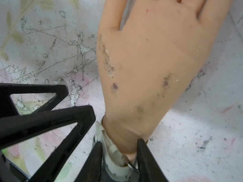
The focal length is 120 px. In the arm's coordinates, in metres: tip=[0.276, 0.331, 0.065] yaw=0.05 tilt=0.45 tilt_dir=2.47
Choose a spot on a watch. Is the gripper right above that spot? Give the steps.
Watch: at (115, 166)
Spot straight below the gripper: (118, 147)
Error right in the image ≈ 0.001 m
Error up in the image ≈ -0.008 m
Image right, in the arm's axes = (cos(yaw), sin(yaw)) = (cos(0.05), sin(0.05)) = (0.999, 0.050)
Image up, in the arm's axes = (-sin(yaw), cos(yaw)) = (-0.050, 0.999)
Move = error right * image right + error up * image up = 0.001 * (0.999, 0.050) + (-0.008) * (-0.050, 0.999) = (0.001, -0.008) m
Target = tip + move = (0.276, 0.331) + (0.001, -0.008) = (0.277, 0.323) m
Distance to move = sqrt(0.001^2 + (-0.008)^2) = 0.008 m
Lined up (within 0.02 m)? 0.008 < 0.02, so yes
